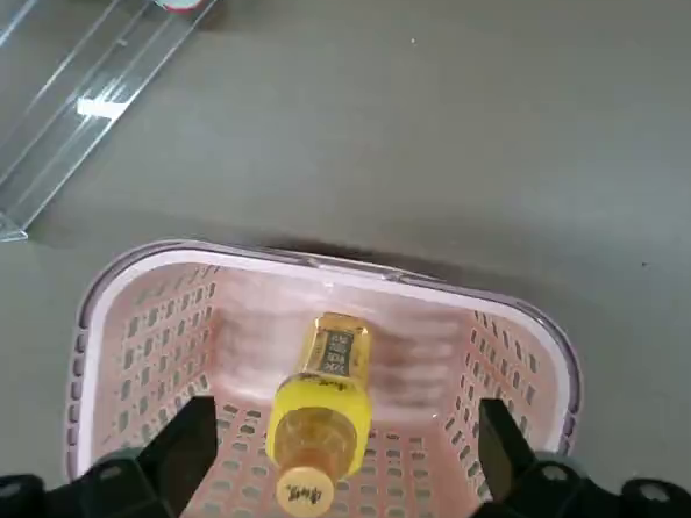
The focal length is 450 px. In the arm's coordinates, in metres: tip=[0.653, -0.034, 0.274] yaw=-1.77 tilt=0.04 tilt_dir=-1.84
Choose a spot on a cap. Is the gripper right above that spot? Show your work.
Cap: pixel (304, 487)
Spot straight below the gripper: (358, 274)
Offset right in the image ≈ -0.025 m
Offset up in the image ≈ -0.069 m
Image right, in the arm's axes = (cos(yaw), sin(yaw)) = (cos(-1.77), sin(-1.77)) = (-0.198, -0.980)
Image up, in the arm's axes = (-sin(yaw), cos(yaw)) = (0.980, -0.198)
Move = offset right × image right + offset up × image up = -0.025 × (-0.198, -0.980) + (-0.069) × (0.980, -0.198) = (-0.063, 0.038) m
New position = tip + move = (0.653, -0.034) + (-0.063, 0.038) = (0.590, 0.004) m
Length of the move = √((-0.063)² + 0.038²) = 0.074 m
Lined up (within 0.02 m)? 0.074 ≥ 0.02, so no
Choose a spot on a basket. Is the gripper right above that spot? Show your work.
Basket: pixel (187, 318)
Spot straight below the gripper: (358, 274)
Offset right in the image ≈ -0.139 m
Offset up in the image ≈ -0.025 m
Image right, in the arm's axes = (cos(yaw), sin(yaw)) = (cos(-1.77), sin(-1.77)) = (-0.198, -0.980)
Image up, in the arm's axes = (-sin(yaw), cos(yaw)) = (0.980, -0.198)
Move = offset right × image right + offset up × image up = -0.139 × (-0.198, -0.980) + (-0.025) × (0.980, -0.198) = (0.003, 0.141) m
New position = tip + move = (0.653, -0.034) + (0.003, 0.141) = (0.656, 0.107) m
Length of the move = √(0.003² + 0.141²) = 0.141 m
Lined up (within 0.02 m)? 0.141 ≥ 0.02, so no
